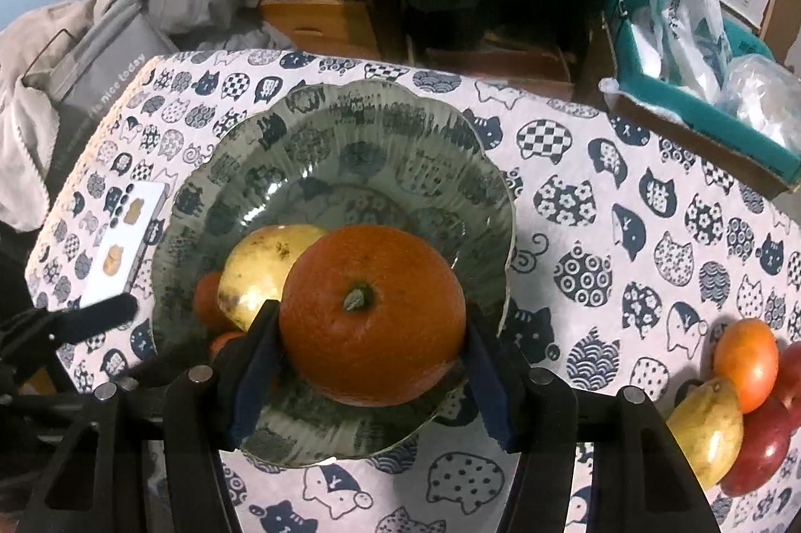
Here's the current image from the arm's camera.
Distance (the teal bin located at (640, 85), the cat-print cloth located at (644, 247)): 21.8 cm
the orange fruit located at (373, 313)_width: 5.8 cm
